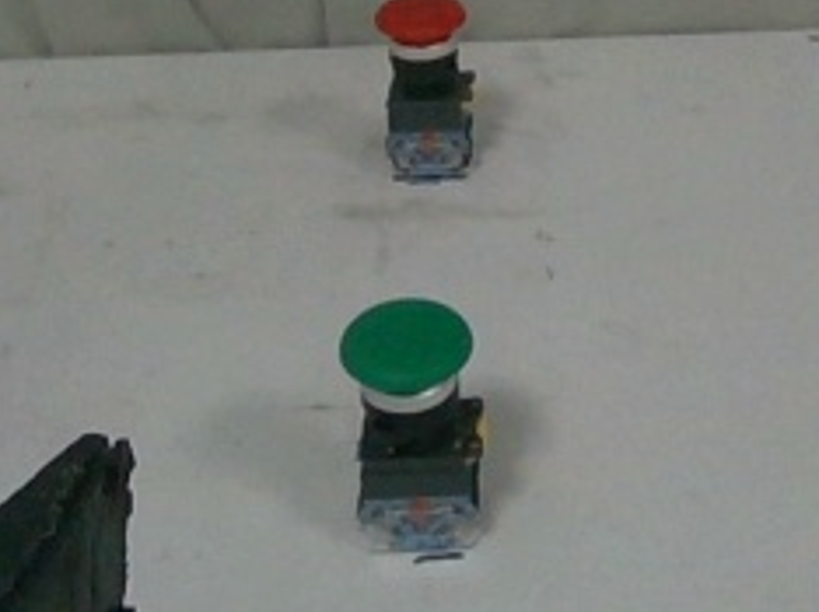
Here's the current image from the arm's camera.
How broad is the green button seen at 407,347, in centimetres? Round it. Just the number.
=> 4
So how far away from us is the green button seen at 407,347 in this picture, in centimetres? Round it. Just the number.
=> 40
